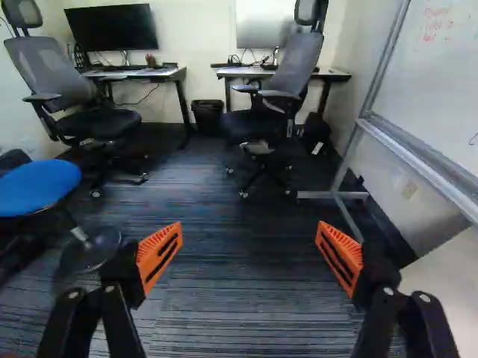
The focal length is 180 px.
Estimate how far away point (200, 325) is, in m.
0.794
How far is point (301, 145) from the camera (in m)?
2.135
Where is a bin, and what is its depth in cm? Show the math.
Pixel: (208, 115)
Edge pixels: (207, 99), (207, 134)
Size in pixels = 134 − 99 = 35 px
Physical size ≈ 41.2 cm
Depth = focal length × physical size ÷ size in pixels = 180 × 41.2 ÷ 35 = 211.9 cm
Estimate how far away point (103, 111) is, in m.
1.436
